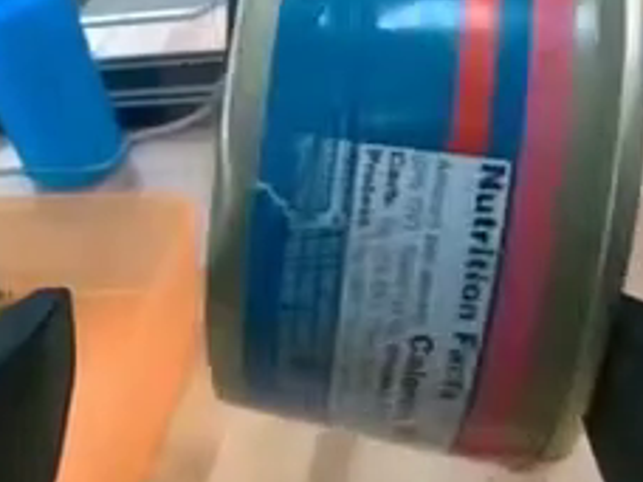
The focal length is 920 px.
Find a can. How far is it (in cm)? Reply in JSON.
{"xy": [430, 153], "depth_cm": 9.8}
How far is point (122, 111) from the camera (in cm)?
67.2
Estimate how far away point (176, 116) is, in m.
0.659
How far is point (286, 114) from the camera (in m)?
0.101
